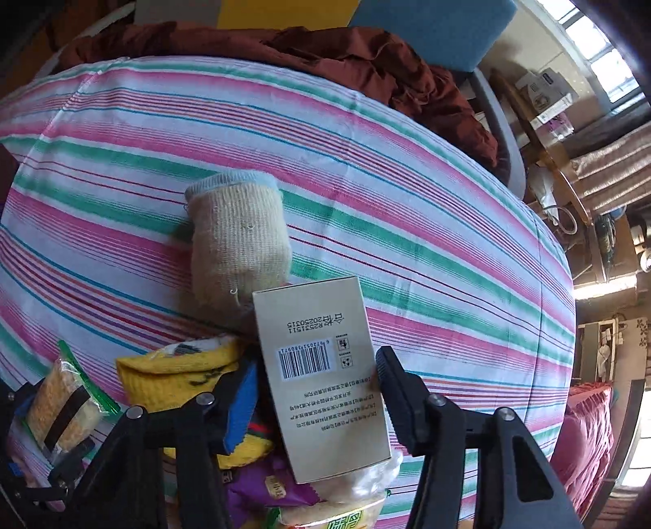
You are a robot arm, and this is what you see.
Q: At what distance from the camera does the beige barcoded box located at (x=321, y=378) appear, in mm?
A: 102 millimetres
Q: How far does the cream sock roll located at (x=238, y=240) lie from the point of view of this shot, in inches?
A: 4.6 inches
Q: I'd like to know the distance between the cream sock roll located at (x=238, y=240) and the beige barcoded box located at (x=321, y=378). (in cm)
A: 7.6 centimetres
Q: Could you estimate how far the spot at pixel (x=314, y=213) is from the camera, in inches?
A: 7.0 inches
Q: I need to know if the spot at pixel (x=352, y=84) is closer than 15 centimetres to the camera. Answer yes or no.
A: no
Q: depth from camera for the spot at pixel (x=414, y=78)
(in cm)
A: 29.8 centimetres
